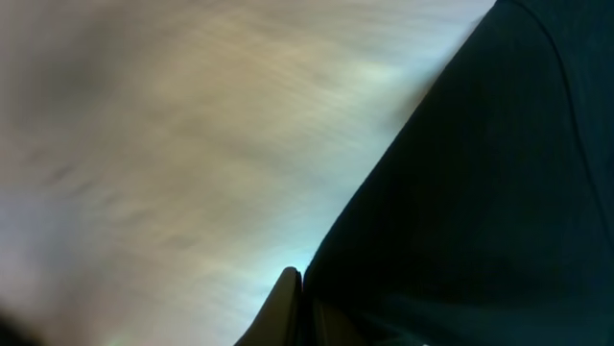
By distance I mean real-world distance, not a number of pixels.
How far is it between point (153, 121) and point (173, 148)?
26 mm

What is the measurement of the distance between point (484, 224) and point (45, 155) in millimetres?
358

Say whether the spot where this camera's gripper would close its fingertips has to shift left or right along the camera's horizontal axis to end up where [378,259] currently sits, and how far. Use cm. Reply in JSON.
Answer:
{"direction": "right", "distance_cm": 4.3}

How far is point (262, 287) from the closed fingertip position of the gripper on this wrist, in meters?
0.141

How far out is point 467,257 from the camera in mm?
168

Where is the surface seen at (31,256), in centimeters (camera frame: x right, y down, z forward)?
(-27.8, 8.6, 31.4)

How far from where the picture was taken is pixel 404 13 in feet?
0.553

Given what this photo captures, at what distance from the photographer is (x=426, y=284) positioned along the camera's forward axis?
0.176 meters

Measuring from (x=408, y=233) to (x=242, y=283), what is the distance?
12.7 centimetres

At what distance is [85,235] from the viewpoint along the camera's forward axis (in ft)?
0.923

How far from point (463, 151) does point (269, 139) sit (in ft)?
0.380

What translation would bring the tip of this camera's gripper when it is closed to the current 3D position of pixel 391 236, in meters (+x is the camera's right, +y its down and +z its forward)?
(0.050, 0.002, 0.082)

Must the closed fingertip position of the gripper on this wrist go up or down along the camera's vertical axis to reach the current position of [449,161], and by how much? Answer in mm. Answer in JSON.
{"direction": "up", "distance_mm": 40}

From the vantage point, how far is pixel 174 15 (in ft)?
0.714

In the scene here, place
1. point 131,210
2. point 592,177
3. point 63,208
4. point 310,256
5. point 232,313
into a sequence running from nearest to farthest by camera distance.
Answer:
point 592,177
point 310,256
point 232,313
point 131,210
point 63,208

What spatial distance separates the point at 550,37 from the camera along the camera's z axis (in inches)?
5.69

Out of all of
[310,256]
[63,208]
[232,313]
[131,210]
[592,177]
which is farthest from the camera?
[63,208]

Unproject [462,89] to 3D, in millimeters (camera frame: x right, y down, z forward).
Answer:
(81, -42, 158)

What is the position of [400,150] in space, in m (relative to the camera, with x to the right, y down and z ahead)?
(0.053, -0.012, 0.173)

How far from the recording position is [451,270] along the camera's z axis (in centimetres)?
17.1

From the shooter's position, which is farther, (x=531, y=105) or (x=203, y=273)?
(x=203, y=273)

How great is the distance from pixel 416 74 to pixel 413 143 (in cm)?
3.8

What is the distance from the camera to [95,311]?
29.2cm

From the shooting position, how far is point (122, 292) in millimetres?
275

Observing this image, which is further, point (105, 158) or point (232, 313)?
point (105, 158)

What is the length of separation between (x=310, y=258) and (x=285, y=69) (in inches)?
4.85

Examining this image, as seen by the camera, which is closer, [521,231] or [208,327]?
[521,231]
